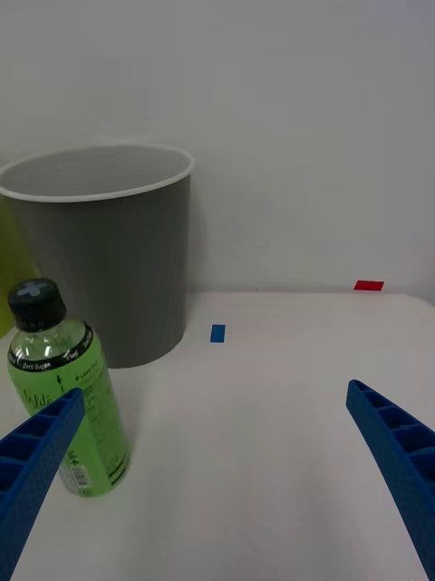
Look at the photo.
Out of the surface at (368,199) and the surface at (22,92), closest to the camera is the surface at (22,92).
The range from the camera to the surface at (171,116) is 436 millimeters.
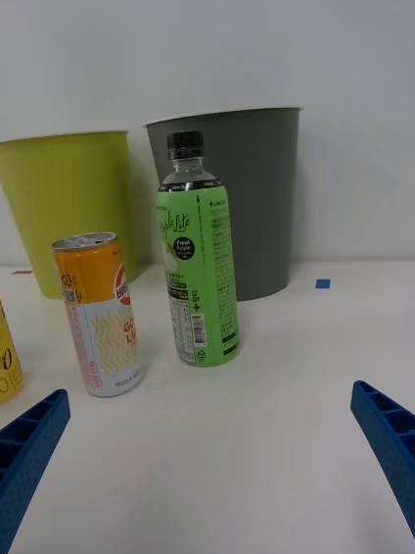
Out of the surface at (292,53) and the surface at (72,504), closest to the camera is the surface at (72,504).
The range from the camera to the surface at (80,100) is 634 millimeters.
